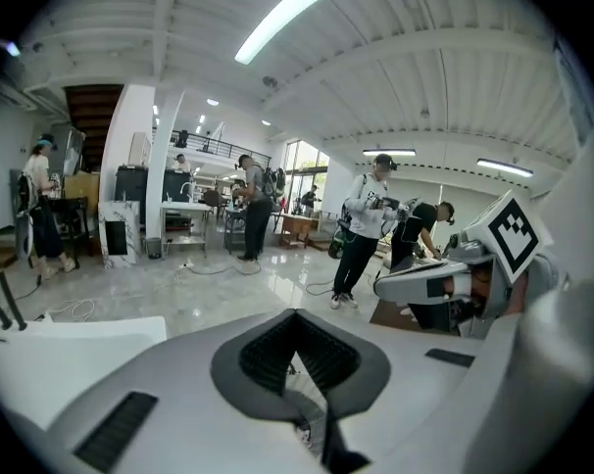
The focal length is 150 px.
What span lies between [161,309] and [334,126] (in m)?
4.05

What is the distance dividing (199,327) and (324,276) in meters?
1.80

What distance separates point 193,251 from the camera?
7.125 ft

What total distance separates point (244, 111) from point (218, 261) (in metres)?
2.66

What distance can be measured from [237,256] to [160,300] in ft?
4.59

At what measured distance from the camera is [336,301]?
156.4 cm

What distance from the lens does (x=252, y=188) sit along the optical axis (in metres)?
1.85

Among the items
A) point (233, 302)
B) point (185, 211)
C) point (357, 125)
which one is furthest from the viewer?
point (357, 125)

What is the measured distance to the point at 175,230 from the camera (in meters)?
2.08

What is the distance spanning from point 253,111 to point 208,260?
275.6cm

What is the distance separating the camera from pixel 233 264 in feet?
6.74

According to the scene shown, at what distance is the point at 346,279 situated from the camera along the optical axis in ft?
5.46

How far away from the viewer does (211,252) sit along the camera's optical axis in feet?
7.54

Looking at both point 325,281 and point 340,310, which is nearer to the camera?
point 340,310

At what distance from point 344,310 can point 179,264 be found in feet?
7.08

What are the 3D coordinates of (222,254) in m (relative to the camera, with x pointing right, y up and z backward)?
(-1.275, -0.291, -2.345)

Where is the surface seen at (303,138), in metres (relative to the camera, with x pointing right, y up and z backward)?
(0.160, 2.334, -3.140)

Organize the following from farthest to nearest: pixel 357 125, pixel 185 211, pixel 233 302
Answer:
pixel 357 125
pixel 185 211
pixel 233 302

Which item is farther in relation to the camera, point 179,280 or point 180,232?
point 180,232

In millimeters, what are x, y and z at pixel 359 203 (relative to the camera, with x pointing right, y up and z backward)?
(574, 313, -1298)

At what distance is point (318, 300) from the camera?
1.61 meters

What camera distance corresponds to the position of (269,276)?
76.54 inches

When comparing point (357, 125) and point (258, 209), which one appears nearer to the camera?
point (258, 209)
